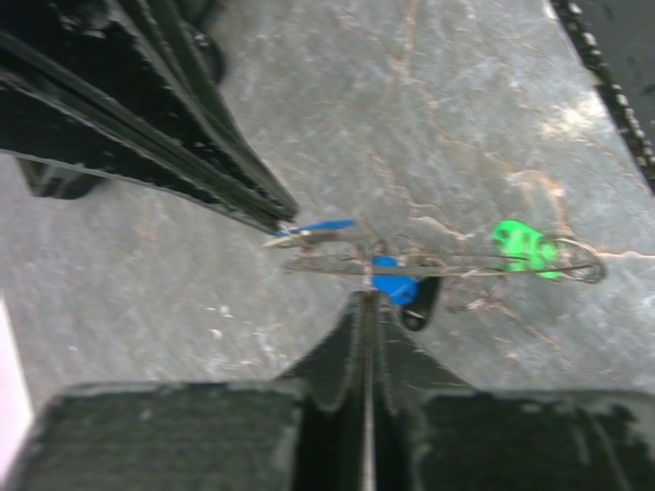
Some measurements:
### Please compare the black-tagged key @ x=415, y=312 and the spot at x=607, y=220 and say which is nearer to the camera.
spot at x=607, y=220

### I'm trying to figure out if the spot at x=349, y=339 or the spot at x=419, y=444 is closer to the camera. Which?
spot at x=419, y=444

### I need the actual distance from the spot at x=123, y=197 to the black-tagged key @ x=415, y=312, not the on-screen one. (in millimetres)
339

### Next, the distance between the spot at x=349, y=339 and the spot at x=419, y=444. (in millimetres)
73

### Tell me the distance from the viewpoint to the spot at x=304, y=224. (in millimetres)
355

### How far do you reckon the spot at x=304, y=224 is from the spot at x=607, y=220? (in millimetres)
213

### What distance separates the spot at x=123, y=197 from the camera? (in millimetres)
480

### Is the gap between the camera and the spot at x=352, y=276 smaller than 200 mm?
No.

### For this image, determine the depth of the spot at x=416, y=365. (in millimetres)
86

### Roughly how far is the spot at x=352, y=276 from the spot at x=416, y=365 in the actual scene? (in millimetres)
244

